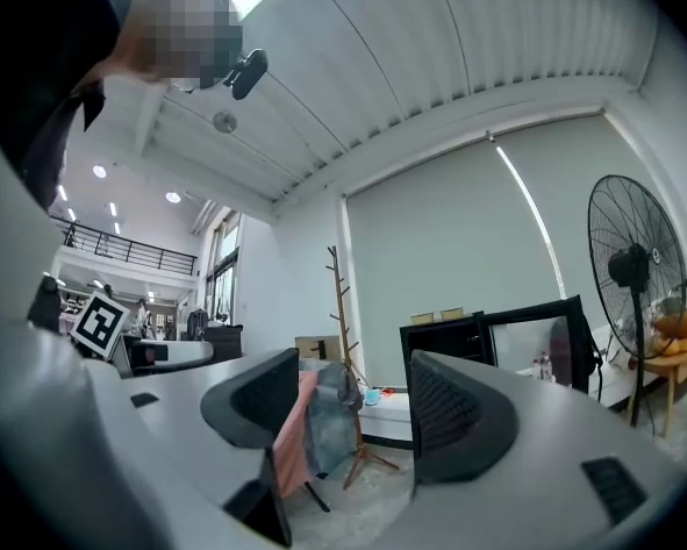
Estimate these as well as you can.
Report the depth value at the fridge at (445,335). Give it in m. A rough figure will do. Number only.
0.69

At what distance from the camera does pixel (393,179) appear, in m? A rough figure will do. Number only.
1.68

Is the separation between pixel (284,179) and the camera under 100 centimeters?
No

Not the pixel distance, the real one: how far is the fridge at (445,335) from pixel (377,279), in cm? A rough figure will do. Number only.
98

